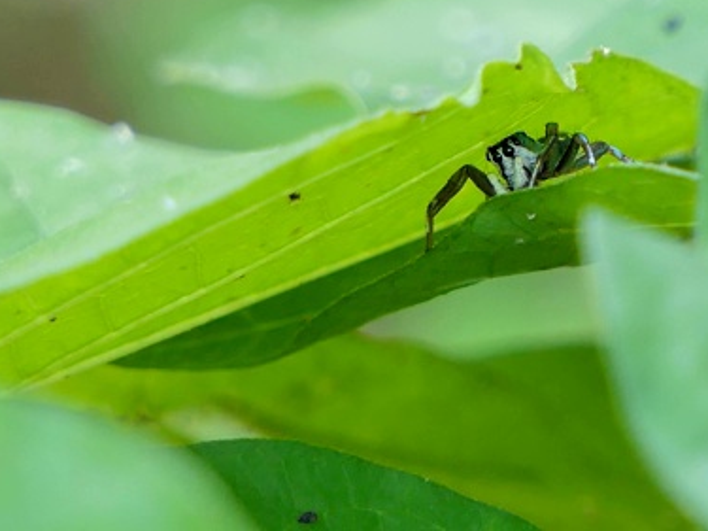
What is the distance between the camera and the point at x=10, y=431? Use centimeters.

10.3 centimeters.

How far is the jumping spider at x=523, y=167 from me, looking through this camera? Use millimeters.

166 millimeters.

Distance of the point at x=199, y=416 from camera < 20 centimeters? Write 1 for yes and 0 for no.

1

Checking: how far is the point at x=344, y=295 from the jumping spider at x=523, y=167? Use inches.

1.0 inches.

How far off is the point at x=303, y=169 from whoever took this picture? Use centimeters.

12.7 centimeters.

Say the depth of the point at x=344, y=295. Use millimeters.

143 millimeters.

